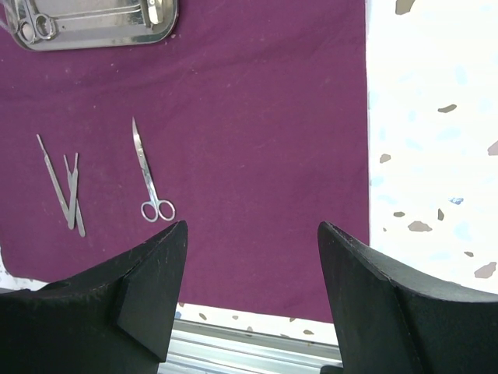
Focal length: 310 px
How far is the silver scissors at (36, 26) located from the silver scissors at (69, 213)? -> roughly 25.0 cm
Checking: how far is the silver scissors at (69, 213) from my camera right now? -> roughly 45.5 cm
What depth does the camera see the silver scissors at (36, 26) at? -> roughly 37.3 cm
